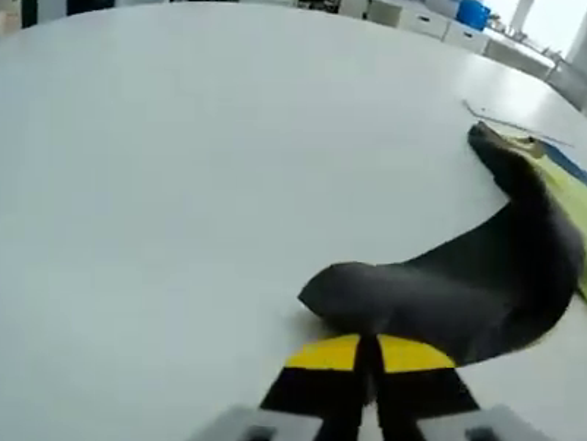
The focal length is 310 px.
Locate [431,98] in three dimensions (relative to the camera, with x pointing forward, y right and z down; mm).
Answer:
(412, 205, -188)

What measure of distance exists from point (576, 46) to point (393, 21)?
3966mm

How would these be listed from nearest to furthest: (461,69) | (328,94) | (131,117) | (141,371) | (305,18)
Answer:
1. (141,371)
2. (131,117)
3. (328,94)
4. (461,69)
5. (305,18)

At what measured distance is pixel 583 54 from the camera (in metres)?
2.37

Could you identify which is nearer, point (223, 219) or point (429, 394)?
point (429, 394)

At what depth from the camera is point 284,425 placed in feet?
0.20

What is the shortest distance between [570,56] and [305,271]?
5.74 m

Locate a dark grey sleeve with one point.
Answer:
(469, 283)

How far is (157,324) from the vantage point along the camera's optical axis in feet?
0.52

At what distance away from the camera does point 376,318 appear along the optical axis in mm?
130

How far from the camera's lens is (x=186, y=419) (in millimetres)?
125

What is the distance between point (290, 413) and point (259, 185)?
0.19 metres

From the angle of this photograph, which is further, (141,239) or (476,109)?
(476,109)

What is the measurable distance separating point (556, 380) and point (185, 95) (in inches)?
17.72

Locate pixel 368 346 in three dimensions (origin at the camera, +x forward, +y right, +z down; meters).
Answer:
(0.116, 0.028, 0.052)

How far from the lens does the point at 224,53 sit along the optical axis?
17.47 inches

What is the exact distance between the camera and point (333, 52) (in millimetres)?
505

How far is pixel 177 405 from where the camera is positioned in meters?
0.13

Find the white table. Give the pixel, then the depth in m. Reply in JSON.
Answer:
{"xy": [104, 156], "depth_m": 0.248}
